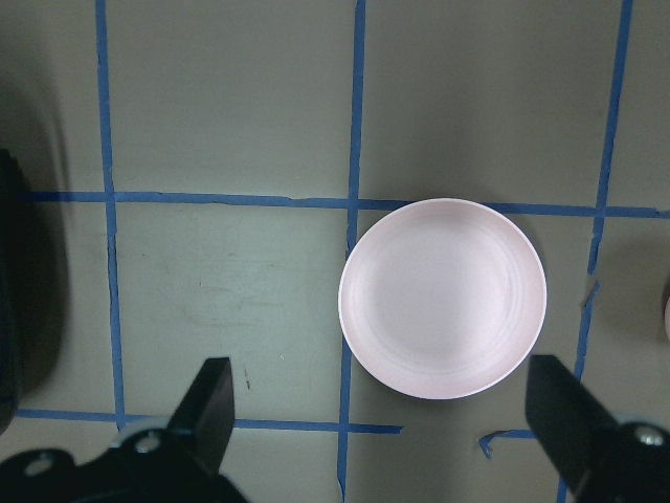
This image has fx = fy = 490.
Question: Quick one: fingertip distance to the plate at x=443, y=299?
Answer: 0.343 m.

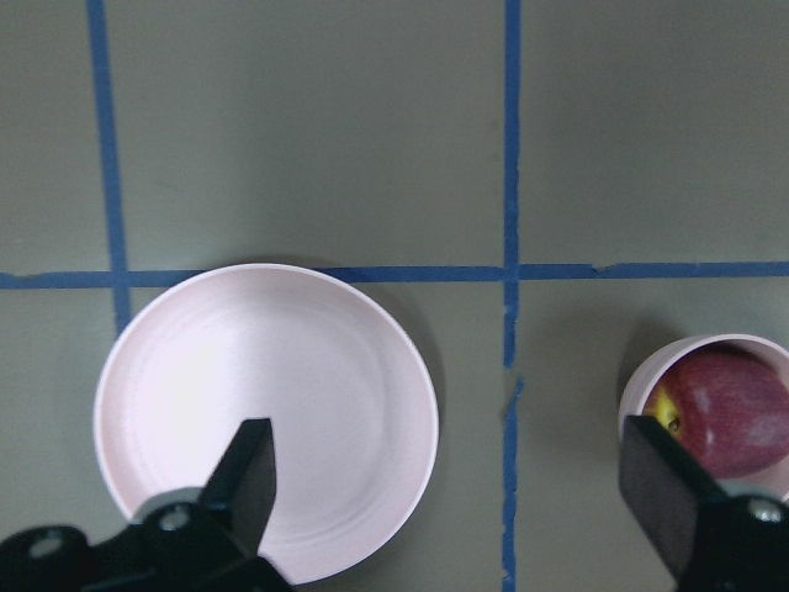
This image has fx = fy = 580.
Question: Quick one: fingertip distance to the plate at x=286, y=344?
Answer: 0.186 m.

